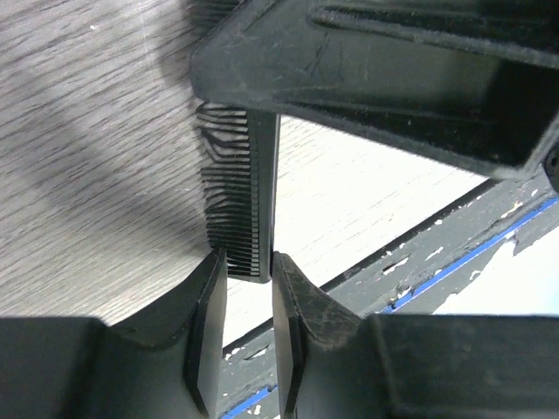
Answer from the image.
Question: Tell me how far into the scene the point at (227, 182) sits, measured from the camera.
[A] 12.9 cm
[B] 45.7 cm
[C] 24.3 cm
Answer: [A]

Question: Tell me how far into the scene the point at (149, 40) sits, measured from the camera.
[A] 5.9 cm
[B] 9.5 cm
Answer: [B]

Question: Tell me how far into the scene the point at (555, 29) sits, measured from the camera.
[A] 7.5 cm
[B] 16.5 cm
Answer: [A]

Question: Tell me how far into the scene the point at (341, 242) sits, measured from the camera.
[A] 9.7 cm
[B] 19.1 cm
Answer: [B]

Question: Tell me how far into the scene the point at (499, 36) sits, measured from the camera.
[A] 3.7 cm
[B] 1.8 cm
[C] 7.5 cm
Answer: [C]

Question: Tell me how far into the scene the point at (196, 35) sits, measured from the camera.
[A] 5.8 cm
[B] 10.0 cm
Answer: [B]

